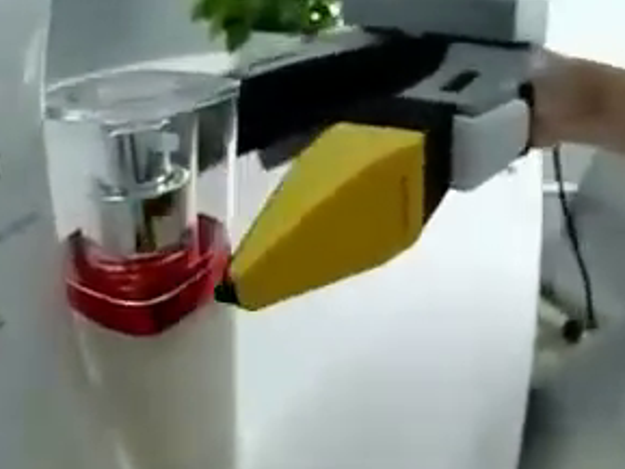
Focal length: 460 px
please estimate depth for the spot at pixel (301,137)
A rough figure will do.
Roughly 17 cm.
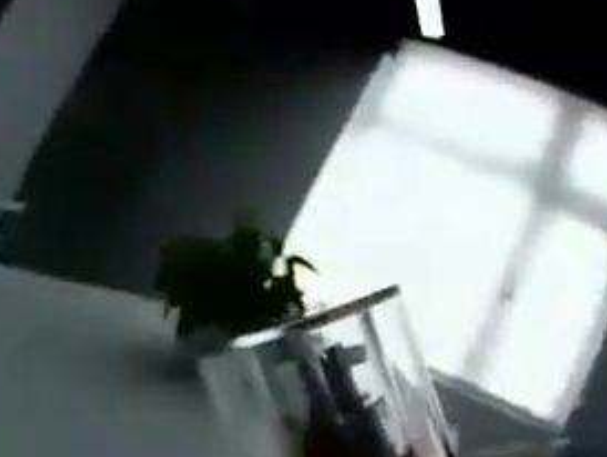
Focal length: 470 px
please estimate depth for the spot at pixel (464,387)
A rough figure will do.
Roughly 205 cm.
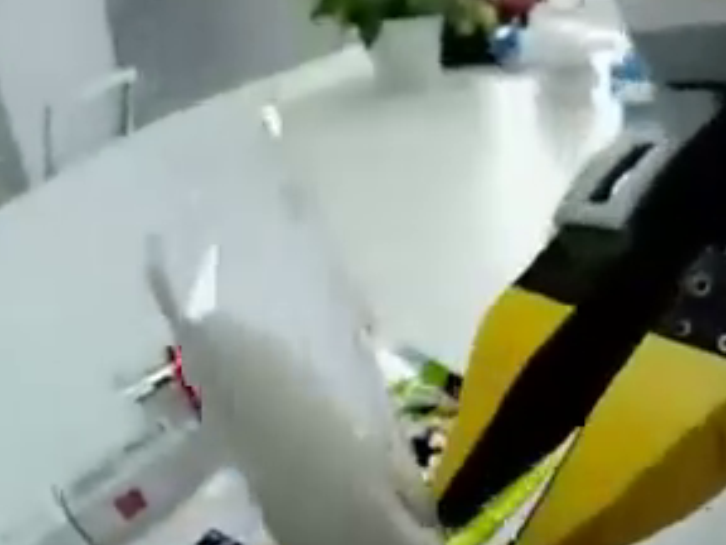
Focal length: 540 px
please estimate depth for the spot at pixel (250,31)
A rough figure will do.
Roughly 267 cm.
